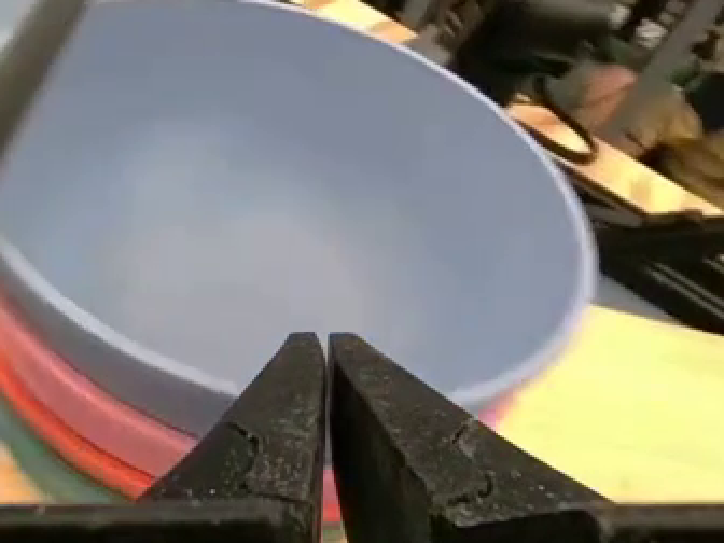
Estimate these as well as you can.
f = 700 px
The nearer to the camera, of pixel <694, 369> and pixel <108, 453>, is pixel <108, 453>.
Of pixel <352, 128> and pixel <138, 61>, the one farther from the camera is pixel <352, 128>.
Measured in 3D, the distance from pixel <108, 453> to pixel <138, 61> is 4.6 inches.
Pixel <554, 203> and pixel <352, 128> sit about 2.7 inches from each other.
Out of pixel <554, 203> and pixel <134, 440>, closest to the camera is pixel <134, 440>.
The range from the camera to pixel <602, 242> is 19.0 inches.
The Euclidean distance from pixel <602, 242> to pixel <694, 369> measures 5.1 inches.
